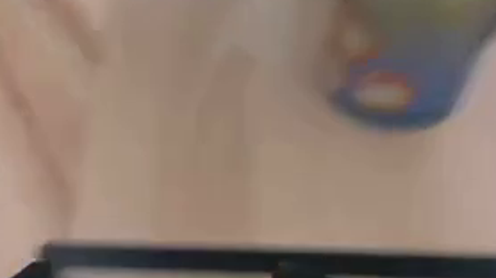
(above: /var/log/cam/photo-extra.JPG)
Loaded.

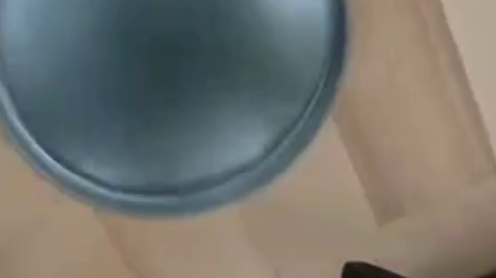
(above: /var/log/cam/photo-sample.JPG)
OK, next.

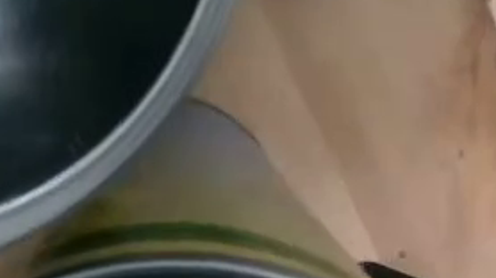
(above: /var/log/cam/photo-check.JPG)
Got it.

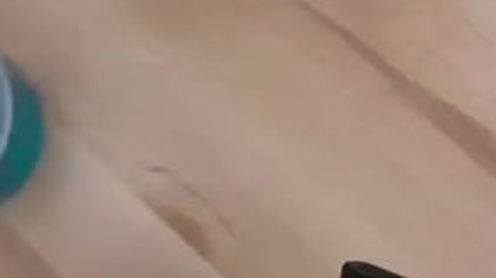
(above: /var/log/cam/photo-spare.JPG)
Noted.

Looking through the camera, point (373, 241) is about two hundred seven millimetres away.
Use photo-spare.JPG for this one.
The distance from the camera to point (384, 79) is two hundred sixteen millimetres.
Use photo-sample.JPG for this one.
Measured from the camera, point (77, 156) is one hundred four millimetres away.
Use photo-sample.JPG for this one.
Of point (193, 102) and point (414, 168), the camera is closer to point (193, 102).
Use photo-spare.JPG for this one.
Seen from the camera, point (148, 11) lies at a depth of two hundred twenty millimetres.
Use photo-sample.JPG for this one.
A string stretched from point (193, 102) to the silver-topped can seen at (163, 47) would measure eleven millimetres.
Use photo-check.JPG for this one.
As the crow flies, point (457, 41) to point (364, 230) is fifty millimetres.
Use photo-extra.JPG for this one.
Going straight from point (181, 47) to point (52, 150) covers one hundred eighty-nine millimetres.
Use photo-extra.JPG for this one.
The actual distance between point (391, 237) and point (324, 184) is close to thirty-six millimetres.
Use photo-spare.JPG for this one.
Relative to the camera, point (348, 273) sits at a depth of one hundred eleven millimetres.
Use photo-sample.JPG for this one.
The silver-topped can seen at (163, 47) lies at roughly one hundred one millimetres from the camera.
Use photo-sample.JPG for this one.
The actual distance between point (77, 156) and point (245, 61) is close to thirty-five millimetres.
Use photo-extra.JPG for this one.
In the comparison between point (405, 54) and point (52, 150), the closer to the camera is point (405, 54).
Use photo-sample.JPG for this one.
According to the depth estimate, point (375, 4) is two hundred five millimetres from the camera.
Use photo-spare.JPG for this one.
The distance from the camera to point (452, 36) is two hundred nineteen millimetres.
